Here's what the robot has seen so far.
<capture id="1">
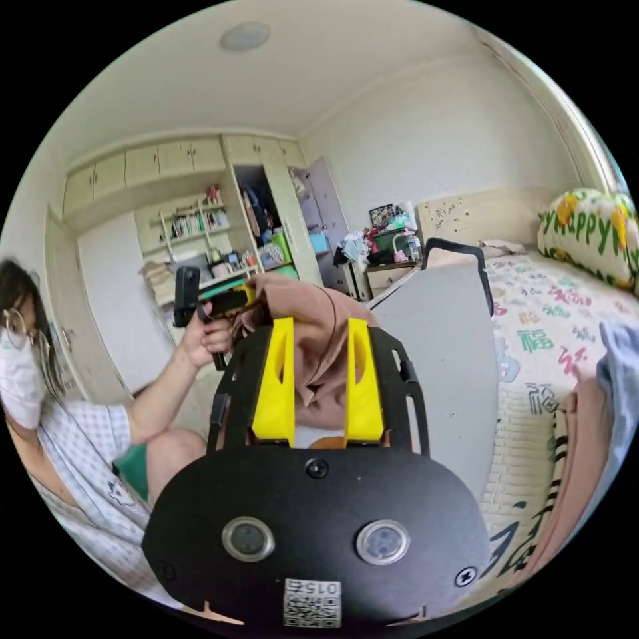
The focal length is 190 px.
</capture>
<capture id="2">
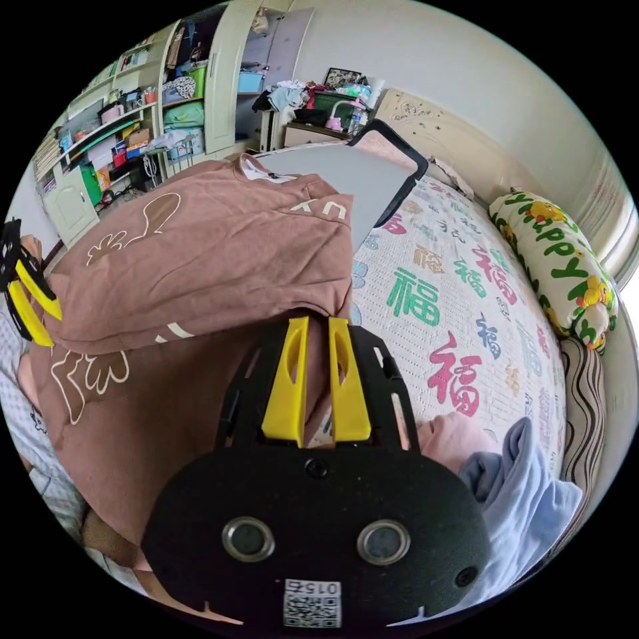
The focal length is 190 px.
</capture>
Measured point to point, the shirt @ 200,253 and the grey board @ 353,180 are 0.53 metres apart.
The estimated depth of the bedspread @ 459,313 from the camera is 0.30 metres.
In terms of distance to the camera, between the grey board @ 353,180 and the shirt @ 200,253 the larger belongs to the grey board.
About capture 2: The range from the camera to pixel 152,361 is 0.15 metres.
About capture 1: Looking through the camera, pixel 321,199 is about 2.75 metres away.
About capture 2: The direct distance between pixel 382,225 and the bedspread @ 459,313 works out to 0.25 metres.
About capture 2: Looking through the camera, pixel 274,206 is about 0.30 metres away.
